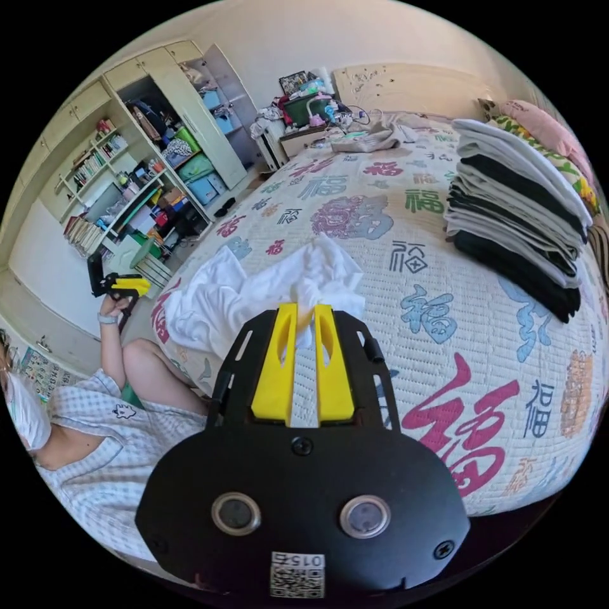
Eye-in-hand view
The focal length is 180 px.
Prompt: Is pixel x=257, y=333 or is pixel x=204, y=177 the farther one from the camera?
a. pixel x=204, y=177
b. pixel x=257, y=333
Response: a

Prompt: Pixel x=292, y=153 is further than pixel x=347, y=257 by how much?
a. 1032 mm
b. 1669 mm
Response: a

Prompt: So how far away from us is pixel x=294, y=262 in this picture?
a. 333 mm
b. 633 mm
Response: a

